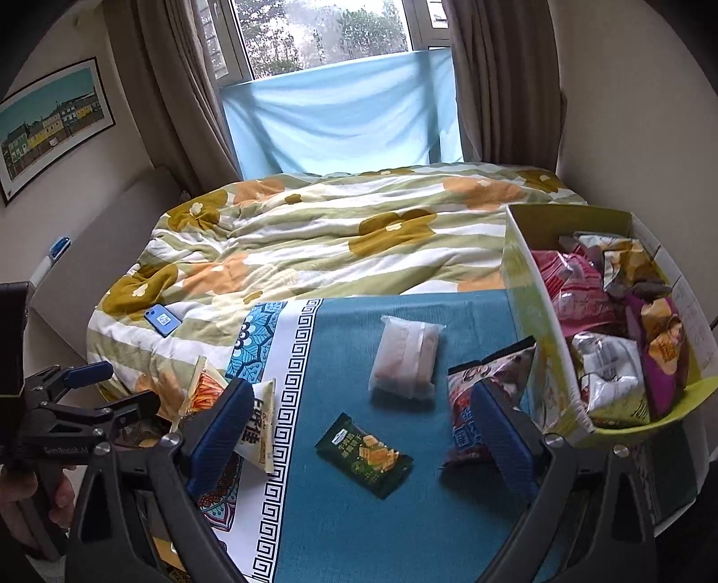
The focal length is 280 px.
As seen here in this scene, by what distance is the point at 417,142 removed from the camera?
1289 millimetres

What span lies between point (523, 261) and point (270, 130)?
1487 mm

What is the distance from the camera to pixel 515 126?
1.02m

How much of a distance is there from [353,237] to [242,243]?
44.3 centimetres

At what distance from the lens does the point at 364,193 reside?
995 mm

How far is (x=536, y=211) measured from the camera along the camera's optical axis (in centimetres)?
30.5

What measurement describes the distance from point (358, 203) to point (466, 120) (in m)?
0.74

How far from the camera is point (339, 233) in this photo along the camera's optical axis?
87.7 cm

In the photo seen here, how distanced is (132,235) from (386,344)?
49.68 inches

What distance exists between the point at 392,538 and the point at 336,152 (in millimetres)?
1553

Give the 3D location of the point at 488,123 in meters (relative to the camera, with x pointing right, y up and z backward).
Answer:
(0.626, 0.884, -1.002)

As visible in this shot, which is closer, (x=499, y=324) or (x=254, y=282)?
(x=499, y=324)

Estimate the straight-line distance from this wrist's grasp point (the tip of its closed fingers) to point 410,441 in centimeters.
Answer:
18.1

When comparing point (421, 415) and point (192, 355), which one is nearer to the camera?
point (421, 415)

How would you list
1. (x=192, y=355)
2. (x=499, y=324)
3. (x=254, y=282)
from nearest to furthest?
(x=499, y=324), (x=192, y=355), (x=254, y=282)

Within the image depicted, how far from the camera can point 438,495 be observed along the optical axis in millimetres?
217

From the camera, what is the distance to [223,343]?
0.67 metres

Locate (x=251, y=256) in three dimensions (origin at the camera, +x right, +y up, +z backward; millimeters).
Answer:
(-375, 173, -898)

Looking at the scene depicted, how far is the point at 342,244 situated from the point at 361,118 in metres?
0.86

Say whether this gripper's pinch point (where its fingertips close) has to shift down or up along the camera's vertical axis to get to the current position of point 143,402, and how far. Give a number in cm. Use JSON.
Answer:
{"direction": "down", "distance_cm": 2.9}

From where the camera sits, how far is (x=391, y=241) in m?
0.77

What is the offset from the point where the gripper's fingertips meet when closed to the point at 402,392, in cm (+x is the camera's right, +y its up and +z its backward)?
(4.8, -6.1, -16.9)

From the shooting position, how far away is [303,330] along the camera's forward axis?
393 mm

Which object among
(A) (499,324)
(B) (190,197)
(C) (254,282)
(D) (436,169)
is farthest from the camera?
(B) (190,197)

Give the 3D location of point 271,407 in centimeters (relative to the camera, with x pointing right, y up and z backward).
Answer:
(-10.7, -12.4, -30.6)

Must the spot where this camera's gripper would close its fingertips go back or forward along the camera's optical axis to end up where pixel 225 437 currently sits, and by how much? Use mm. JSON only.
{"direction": "back", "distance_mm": 50}

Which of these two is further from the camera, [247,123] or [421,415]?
[247,123]
